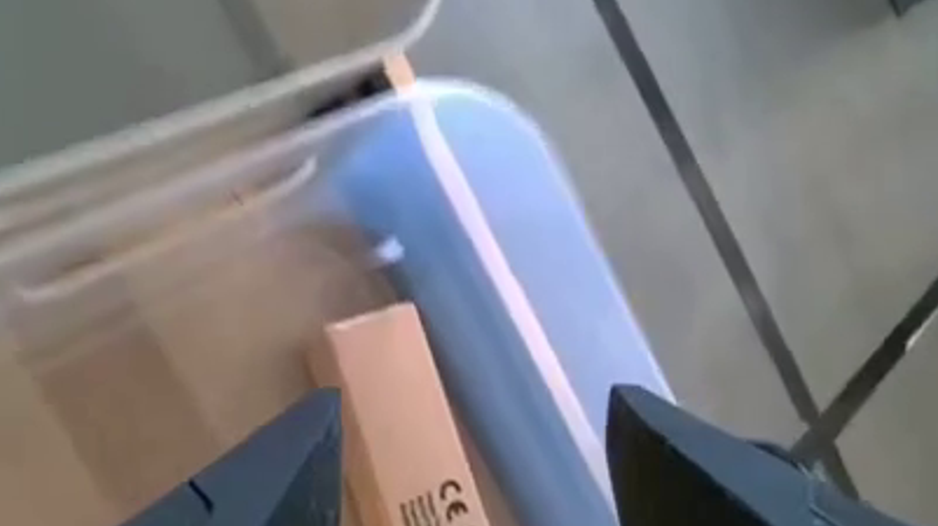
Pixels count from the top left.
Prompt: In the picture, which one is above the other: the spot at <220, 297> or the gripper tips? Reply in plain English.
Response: The spot at <220, 297> appears above the gripper tips in the picture.

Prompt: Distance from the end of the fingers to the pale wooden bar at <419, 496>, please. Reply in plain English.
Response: Looks like 9.4 cm.

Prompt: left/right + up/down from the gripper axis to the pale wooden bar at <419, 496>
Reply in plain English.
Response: You'd move 0.8 cm left and 6.4 cm down.

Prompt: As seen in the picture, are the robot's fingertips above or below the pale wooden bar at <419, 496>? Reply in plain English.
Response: The robot's fingertips appear above the pale wooden bar at <419, 496> in the picture.

